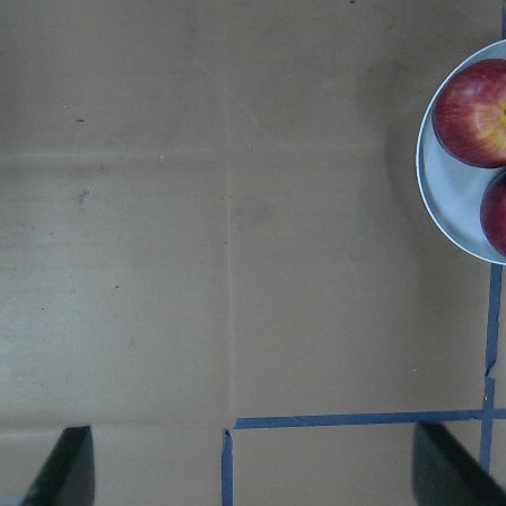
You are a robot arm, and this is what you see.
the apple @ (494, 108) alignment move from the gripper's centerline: right by 186 mm and up by 134 mm
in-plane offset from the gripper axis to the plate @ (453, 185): right by 190 mm and up by 81 mm
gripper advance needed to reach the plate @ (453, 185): 295 mm
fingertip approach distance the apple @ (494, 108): 225 mm
